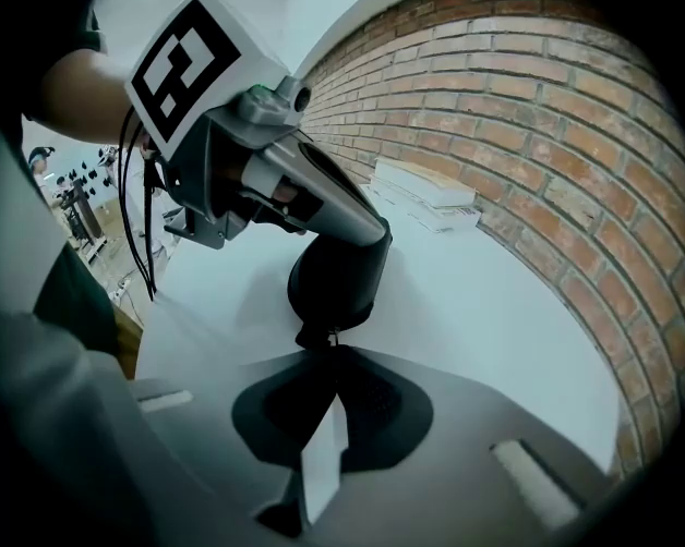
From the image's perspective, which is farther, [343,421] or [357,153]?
[357,153]

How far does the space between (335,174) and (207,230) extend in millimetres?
122

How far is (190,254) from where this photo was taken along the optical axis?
0.193 meters

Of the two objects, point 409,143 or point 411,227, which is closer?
point 411,227

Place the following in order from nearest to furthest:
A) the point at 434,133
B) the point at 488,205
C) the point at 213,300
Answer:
the point at 213,300 → the point at 488,205 → the point at 434,133

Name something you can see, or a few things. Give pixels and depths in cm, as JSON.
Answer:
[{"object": "case", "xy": [334, 286], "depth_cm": 11.2}]

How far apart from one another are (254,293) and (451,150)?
20.68 inches

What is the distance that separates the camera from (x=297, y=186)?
0.098 meters

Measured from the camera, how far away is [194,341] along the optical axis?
11.5cm

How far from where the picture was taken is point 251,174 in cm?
9.1

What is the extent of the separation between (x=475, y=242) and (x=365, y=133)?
25.80 inches

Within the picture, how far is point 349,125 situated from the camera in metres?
0.673

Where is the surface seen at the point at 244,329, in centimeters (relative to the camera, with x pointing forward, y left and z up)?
(13.2, 8.8, -5.1)

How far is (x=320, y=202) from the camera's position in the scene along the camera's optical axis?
0.104m

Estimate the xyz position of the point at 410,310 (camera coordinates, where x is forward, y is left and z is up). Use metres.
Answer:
(0.162, -0.070, -0.038)

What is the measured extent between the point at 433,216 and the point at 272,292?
292 millimetres

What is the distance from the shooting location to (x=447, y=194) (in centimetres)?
25.8

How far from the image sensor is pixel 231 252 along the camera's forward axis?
0.203 metres
